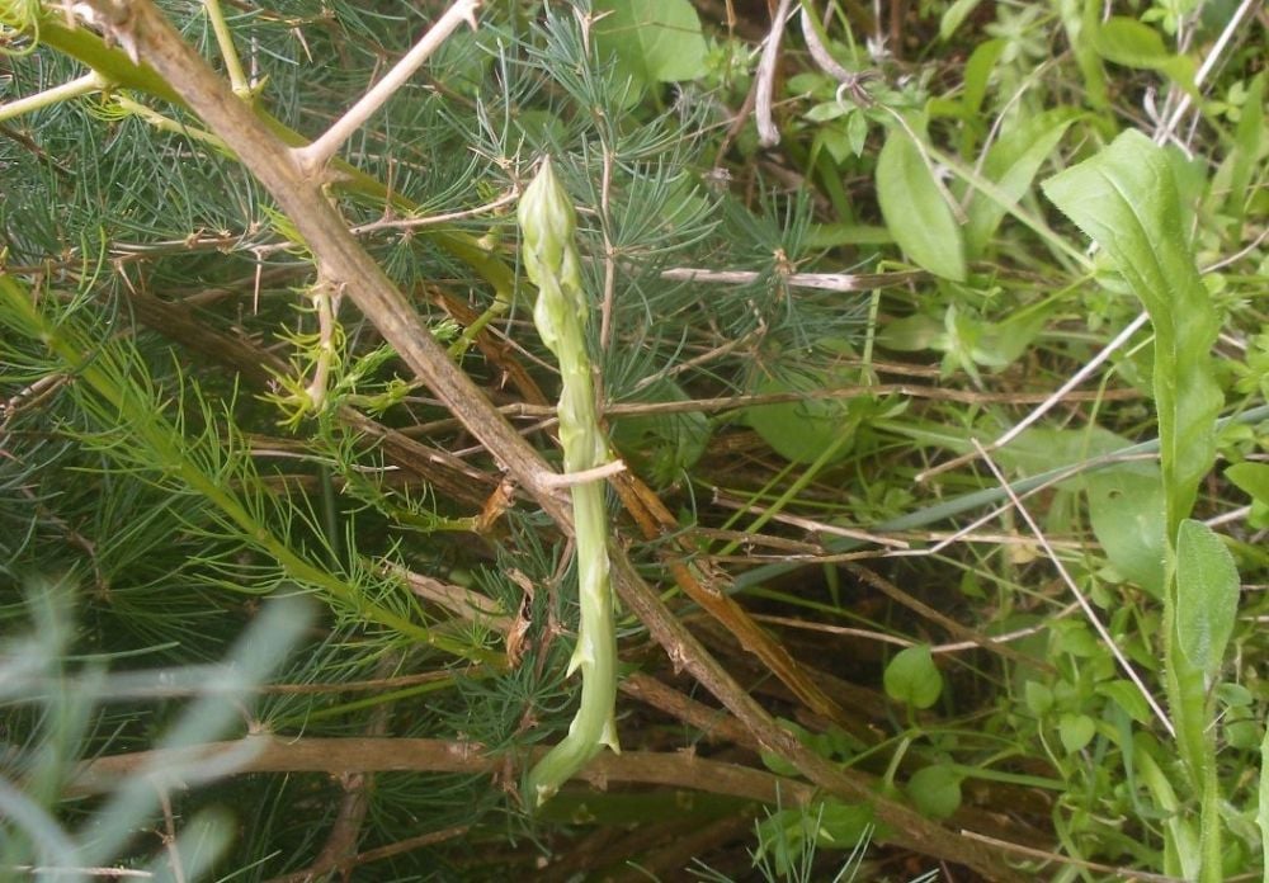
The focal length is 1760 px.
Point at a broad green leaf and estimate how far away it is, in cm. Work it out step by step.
Pixel: (1165, 291)
Opposite edges: (1116, 138), (1188, 511)
Apparent size = √((1188 - 1116)² + (511 - 138)²) = 380 px
True size ≈ 9.2 cm
Distance from the camera = focal length × true size / apparent size = 1760 × 9.2 / 380 = 42.6 cm
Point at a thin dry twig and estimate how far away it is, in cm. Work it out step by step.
Pixel: (1078, 595)
Opposite edges: (973, 440), (1174, 737)
Apparent size = √((1174 - 973)² + (737 - 440)²) = 359 px
True size ≈ 9.2 cm
Distance from the camera = focal length × true size / apparent size = 1760 × 9.2 / 359 = 45.1 cm
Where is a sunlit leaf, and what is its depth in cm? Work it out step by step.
Pixel: (1204, 595)
Opposite edges: (1201, 522), (1209, 676)
Apparent size = √((1209 - 1201)² + (676 - 522)²) = 154 px
True size ≈ 3.7 cm
Distance from the camera = focal length × true size / apparent size = 1760 × 3.7 / 154 = 42.3 cm
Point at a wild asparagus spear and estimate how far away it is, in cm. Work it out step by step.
Pixel: (578, 457)
Opposite edges: (547, 157), (588, 761)
Apparent size = √((588 - 547)² + (761 - 157)²) = 605 px
True size ≈ 11.3 cm
Distance from the camera = focal length × true size / apparent size = 1760 × 11.3 / 605 = 32.9 cm
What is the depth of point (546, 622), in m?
0.422
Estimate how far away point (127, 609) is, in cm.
42.3
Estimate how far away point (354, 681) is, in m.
0.430
